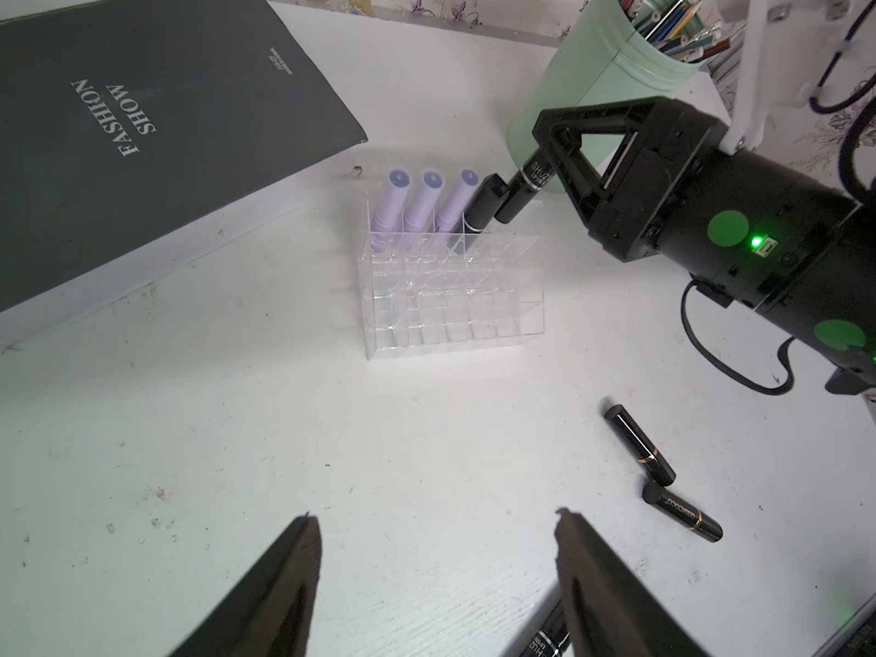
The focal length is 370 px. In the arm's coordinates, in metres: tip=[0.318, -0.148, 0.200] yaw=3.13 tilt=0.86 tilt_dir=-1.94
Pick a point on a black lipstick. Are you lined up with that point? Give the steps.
Black lipstick: at (528, 180)
Where the gripper would land if it went straight down: (340, 482)
Offset right in the picture ≈ 0.099 m
Offset up in the picture ≈ 0.186 m
Picture right, in the arm's axes = (cos(yaw), sin(yaw)) = (cos(3.13), sin(3.13)) = (-1.000, 0.012)
Picture up, in the arm's axes = (-sin(yaw), cos(yaw)) = (-0.012, -1.000)
Move = offset right × picture right + offset up × picture up = 0.099 × (-1.000, 0.012) + 0.186 × (-0.012, -1.000) = (-0.101, -0.185) m
Target = tip + move = (0.318, -0.148) + (-0.101, -0.185) = (0.217, -0.333) m
Length of the move = √((-0.101)² + (-0.185)²) = 0.211 m
Lined up (within 0.02 m)? 0.211 ≥ 0.02, so no
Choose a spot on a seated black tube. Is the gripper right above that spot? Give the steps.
Seated black tube: at (482, 206)
Where the gripper would land if it went straight down: (340, 482)
Offset right in the picture ≈ 0.075 m
Offset up in the picture ≈ 0.176 m
Picture right, in the arm's axes = (cos(yaw), sin(yaw)) = (cos(3.13), sin(3.13)) = (-1.000, 0.012)
Picture up, in the arm's axes = (-sin(yaw), cos(yaw)) = (-0.012, -1.000)
Move = offset right × picture right + offset up × picture up = 0.075 × (-1.000, 0.012) + 0.176 × (-0.012, -1.000) = (-0.077, -0.175) m
Target = tip + move = (0.318, -0.148) + (-0.077, -0.175) = (0.241, -0.323) m
Length of the move = √((-0.077)² + (-0.175)²) = 0.191 m
Lined up (within 0.02 m)? 0.191 ≥ 0.02, so no
